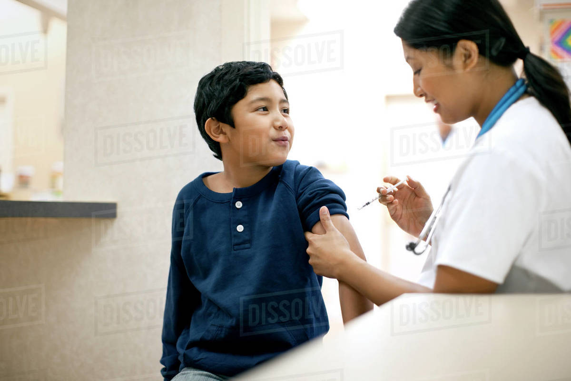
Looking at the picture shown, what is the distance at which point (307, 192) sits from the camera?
118 centimetres

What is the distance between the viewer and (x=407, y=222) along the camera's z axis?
1.25m

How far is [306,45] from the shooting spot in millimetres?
3887

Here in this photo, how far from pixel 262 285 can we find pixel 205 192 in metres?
0.32

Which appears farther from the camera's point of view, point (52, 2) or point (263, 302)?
point (52, 2)

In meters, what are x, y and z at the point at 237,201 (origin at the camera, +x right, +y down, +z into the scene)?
(-0.12, 0.03, 1.22)

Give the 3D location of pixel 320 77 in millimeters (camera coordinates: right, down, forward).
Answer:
(317, -1007, 4285)

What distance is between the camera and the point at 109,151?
6.19ft

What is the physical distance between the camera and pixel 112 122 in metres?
1.88

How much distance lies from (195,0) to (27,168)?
1370mm

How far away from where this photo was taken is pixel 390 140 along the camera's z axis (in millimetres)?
4223

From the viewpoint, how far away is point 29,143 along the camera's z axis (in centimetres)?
244

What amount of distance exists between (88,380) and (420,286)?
1536 mm

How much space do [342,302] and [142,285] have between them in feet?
3.27

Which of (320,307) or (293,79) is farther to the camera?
(293,79)

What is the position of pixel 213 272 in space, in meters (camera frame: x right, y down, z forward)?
(-0.18, 0.21, 1.20)

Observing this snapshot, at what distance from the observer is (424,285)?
891 mm

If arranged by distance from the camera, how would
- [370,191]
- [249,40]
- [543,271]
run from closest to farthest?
[543,271], [249,40], [370,191]

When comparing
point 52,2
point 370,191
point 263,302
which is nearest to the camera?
point 263,302

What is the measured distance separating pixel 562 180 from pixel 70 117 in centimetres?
176

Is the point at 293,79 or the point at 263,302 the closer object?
the point at 263,302

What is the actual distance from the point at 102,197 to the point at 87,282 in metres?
0.34

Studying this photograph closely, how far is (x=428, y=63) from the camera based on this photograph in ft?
3.08
